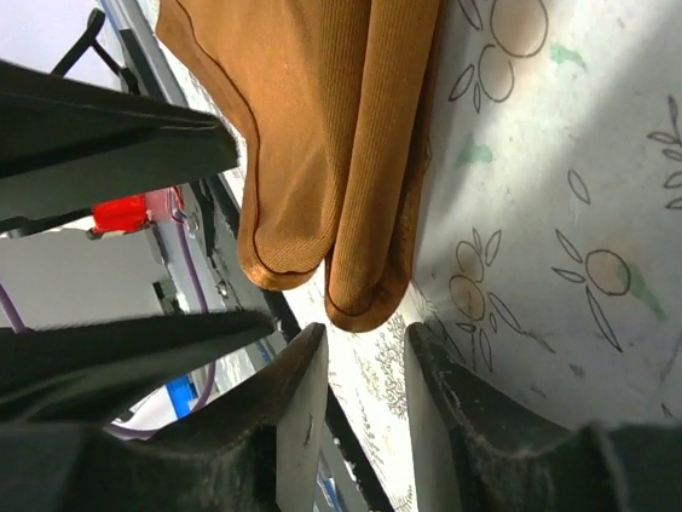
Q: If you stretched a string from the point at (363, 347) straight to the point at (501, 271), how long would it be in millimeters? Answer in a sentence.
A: A straight line from the point at (363, 347) to the point at (501, 271) would be 96 millimeters long.
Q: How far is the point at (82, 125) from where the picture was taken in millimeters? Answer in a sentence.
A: Measured from the camera, the point at (82, 125) is 105 millimeters away.
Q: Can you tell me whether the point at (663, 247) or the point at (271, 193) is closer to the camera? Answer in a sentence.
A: For the point at (663, 247) versus the point at (271, 193), closer to the camera is the point at (663, 247).
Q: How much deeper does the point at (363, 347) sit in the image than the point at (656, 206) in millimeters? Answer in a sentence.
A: Subtracting the depth of the point at (656, 206) from that of the point at (363, 347) gives 124 millimeters.
